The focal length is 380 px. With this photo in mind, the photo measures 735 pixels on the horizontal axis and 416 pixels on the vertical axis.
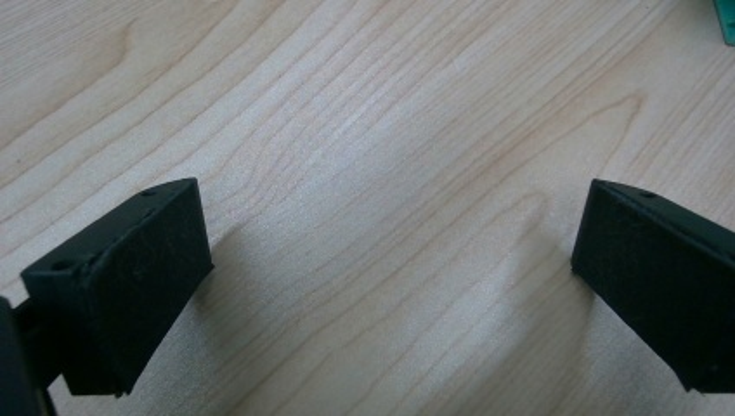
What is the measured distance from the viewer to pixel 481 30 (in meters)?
0.125

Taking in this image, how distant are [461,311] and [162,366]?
0.233 feet

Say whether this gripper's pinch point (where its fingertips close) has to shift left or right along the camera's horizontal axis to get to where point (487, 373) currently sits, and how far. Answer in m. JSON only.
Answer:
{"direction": "right", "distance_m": 0.023}

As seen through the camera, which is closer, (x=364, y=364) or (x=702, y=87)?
(x=364, y=364)

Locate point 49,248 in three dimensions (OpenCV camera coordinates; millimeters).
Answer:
(-81, 10, 95)

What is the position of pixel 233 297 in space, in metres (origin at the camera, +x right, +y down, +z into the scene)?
(-0.033, 0.022, 0.092)

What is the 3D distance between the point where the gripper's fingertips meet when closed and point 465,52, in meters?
0.055

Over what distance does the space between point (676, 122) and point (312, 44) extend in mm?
114

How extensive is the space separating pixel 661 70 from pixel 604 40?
0.020m

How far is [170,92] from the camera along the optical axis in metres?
0.114

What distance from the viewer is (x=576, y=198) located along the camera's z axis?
10.2 centimetres

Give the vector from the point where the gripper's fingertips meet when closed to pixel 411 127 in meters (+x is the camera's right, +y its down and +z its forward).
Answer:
(0.008, -0.019, 0.003)

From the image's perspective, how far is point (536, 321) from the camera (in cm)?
9.0

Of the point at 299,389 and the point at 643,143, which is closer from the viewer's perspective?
the point at 299,389

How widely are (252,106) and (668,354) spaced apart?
4.47 inches

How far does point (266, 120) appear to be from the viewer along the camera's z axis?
0.110 meters

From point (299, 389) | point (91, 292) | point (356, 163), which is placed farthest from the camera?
point (356, 163)

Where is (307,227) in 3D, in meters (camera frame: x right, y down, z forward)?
(-0.016, 0.005, 0.098)

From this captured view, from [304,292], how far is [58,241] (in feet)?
0.214

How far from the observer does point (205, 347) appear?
8.7cm

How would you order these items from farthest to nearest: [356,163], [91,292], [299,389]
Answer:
[356,163], [299,389], [91,292]

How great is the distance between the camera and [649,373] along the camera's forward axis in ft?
0.282

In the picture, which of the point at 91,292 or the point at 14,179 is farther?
the point at 14,179

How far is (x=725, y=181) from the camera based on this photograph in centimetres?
10.5

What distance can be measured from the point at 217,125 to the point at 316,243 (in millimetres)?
47

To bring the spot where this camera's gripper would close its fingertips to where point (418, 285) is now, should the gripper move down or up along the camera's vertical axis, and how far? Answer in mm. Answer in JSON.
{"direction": "down", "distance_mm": 24}

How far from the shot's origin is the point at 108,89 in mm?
114
